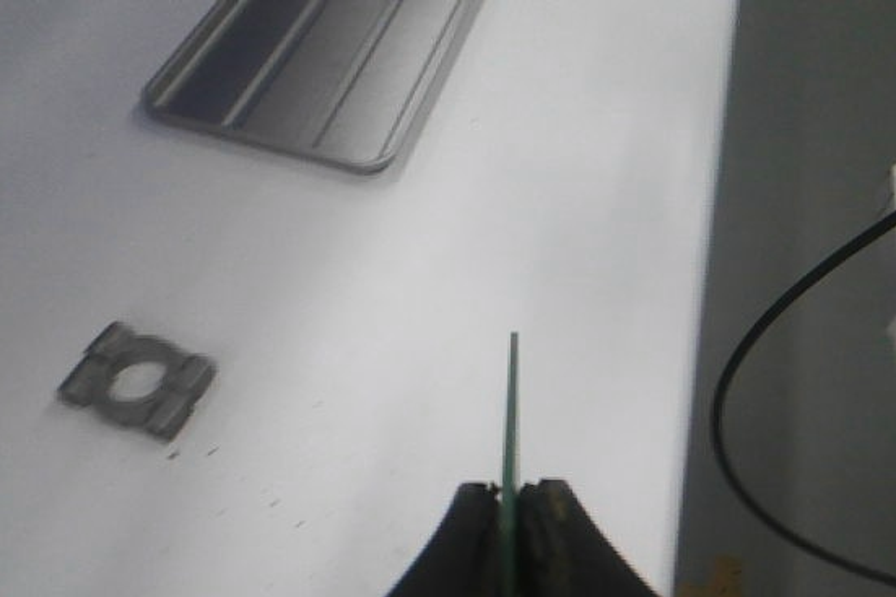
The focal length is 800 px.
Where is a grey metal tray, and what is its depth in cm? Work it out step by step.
Location: (317, 80)
Opposite edges: (148, 86), (434, 86)
Size in the image = 434 − 148 = 286 px
True size ≈ 16.3 cm
Distance = focal length × true size / size in the image = 800 × 16.3 / 286 = 45.6 cm
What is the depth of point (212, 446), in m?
0.338
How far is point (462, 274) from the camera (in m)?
0.410
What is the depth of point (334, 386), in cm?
36.2
